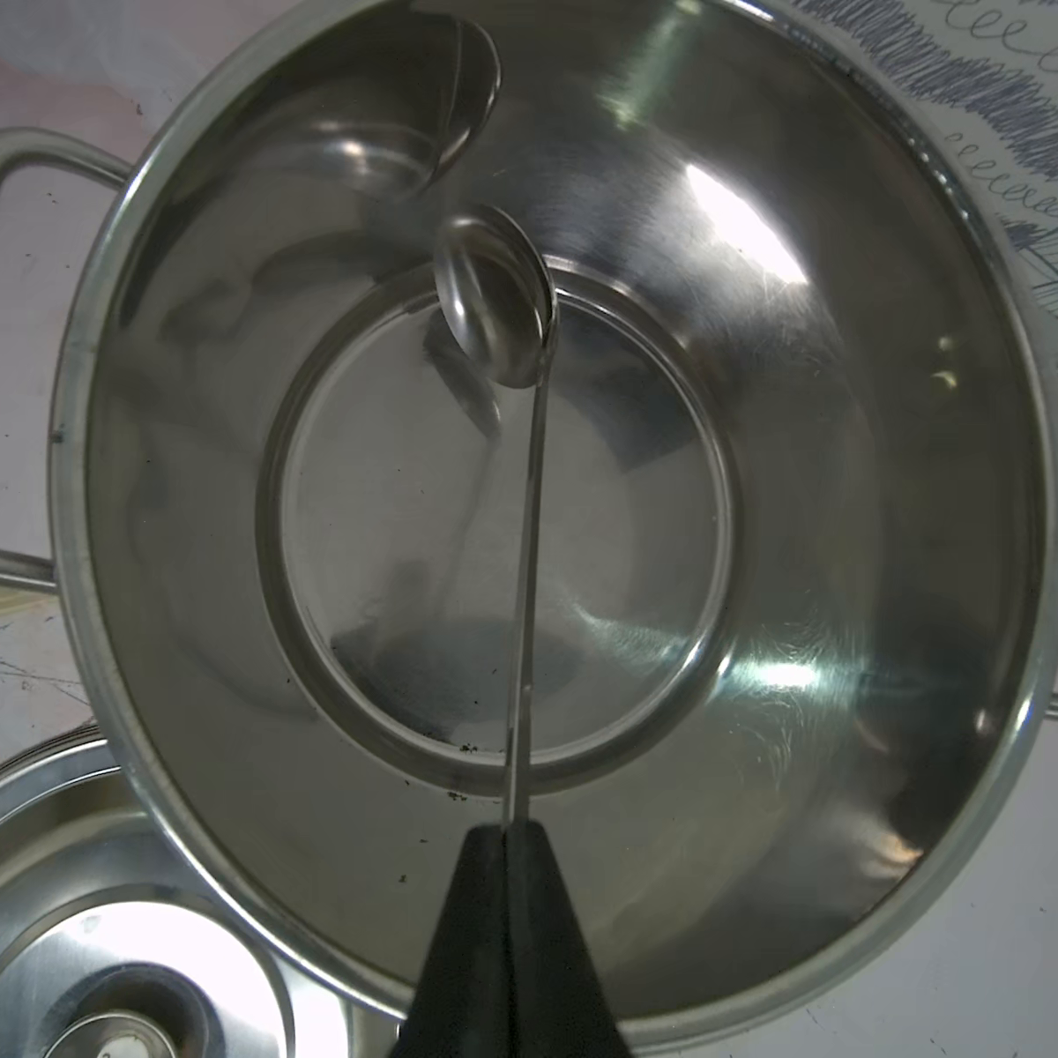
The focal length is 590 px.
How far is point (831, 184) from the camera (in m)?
0.197
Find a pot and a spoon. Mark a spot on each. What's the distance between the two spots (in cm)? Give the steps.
Pot: at (833, 332), depth ≈ 22.9 cm
Spoon: at (498, 299), depth ≈ 23.6 cm
Difference across the image ≈ 13.1 cm
Depth difference = 23.6 - 22.9 = 0.7 cm
Straight-line distance = √(difference across the image² + depth difference²) = √(13.1² + 0.7²) = 13.1 cm
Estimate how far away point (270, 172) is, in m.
0.175
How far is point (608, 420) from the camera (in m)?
0.324
